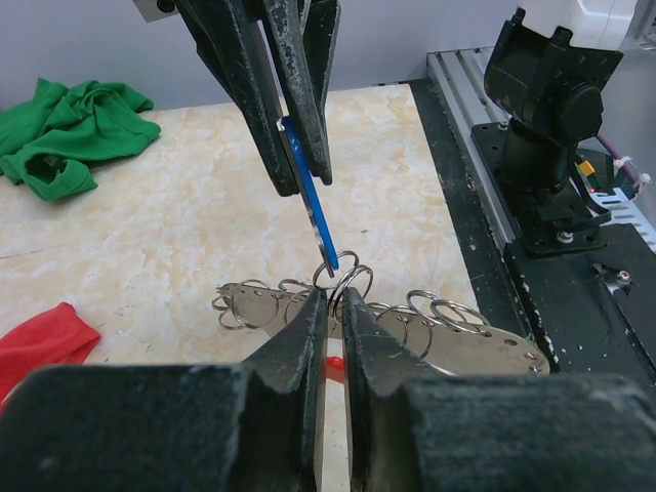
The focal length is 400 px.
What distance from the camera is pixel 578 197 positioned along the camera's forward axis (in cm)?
37.3

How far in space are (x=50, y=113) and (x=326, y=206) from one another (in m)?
0.400

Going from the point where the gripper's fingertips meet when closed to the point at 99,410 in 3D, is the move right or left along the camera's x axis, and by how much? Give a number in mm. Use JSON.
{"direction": "left", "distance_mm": 20}

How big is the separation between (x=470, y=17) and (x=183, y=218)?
0.499 metres

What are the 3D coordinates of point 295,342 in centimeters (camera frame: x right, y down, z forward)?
(-0.9, 2.2, 9.4)

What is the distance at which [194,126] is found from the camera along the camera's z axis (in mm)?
551

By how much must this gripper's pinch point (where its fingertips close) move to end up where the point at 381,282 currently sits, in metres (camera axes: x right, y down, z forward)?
(0.041, 0.012, 0.199)

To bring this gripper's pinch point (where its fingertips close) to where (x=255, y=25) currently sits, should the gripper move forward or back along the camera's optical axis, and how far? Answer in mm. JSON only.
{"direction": "back", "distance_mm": 53}

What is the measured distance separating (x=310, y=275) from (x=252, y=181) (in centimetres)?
15.5

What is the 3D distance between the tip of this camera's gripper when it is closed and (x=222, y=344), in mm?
205

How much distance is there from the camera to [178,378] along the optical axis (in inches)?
1.35

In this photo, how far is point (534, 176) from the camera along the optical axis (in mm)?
365

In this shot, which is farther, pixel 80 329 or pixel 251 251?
pixel 251 251

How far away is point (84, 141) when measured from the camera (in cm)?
51.2

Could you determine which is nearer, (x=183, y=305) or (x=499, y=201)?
(x=183, y=305)

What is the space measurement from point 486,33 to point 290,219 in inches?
17.54

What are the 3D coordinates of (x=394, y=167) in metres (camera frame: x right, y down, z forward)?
(0.068, -0.088, 0.449)

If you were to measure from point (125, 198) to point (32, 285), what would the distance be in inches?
5.16

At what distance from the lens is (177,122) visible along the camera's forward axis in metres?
0.561

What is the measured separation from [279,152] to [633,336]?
1.016 ft

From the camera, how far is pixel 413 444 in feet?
0.116

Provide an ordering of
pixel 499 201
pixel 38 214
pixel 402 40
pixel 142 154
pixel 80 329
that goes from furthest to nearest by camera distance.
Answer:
1. pixel 402 40
2. pixel 142 154
3. pixel 38 214
4. pixel 499 201
5. pixel 80 329

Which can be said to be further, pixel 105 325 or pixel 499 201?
pixel 499 201

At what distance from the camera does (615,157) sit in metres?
0.411

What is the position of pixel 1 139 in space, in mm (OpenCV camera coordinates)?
(-421, -135, 502)

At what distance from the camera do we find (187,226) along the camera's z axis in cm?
42.0

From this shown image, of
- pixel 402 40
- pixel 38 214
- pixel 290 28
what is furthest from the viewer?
pixel 402 40
